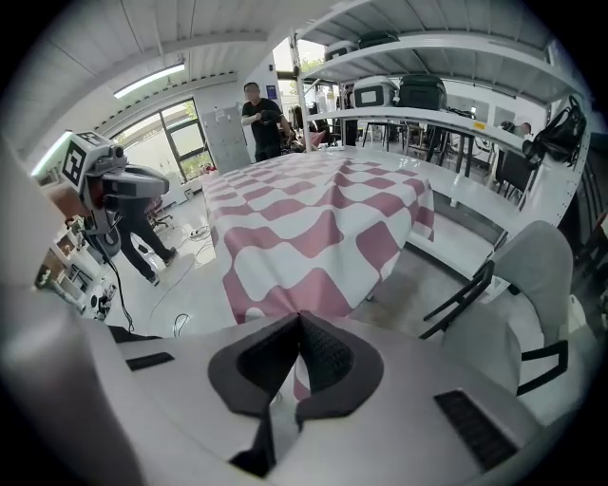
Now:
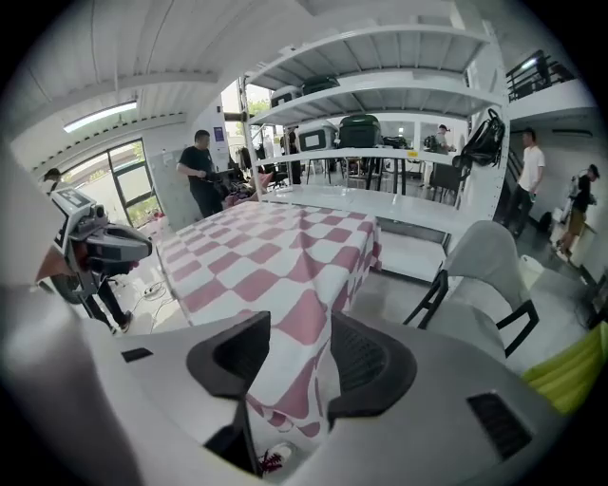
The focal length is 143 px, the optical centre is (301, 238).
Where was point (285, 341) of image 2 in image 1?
[290, 255]
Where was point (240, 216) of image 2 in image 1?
[284, 162]
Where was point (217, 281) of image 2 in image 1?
[247, 205]
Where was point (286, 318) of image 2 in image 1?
[301, 236]
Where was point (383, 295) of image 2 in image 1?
[418, 280]
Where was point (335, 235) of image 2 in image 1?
[376, 183]
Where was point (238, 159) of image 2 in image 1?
[291, 119]
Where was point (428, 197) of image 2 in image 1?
[493, 189]
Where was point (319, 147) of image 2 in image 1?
[376, 104]
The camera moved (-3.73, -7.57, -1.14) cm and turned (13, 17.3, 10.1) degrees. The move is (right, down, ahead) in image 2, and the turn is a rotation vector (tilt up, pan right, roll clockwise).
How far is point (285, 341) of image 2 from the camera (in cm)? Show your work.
In image 1: (290, 255)
Lens distortion: too large to triangulate
Depth by eye ≈ 17.6 cm
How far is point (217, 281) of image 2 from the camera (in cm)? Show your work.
In image 1: (247, 205)
Lens distortion: too large to triangulate
Depth by eye ≈ 29.0 cm
